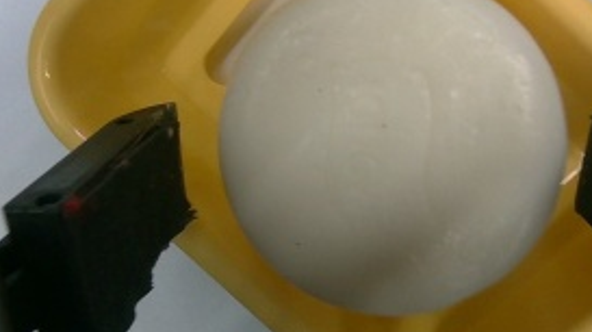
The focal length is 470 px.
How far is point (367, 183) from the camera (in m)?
0.08
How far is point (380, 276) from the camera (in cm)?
8.4
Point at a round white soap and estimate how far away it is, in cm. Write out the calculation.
Location: (395, 142)
Endpoints: (221, 102), (560, 178)
Span in the image = sqrt((560 - 221)**2 + (178 - 102)**2) = 347 px
Physical span ~ 6.3 cm
Distance = focal length * physical span / span in the image = 470 * 6.3 / 347 = 8.5 cm
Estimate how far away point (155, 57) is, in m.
0.12
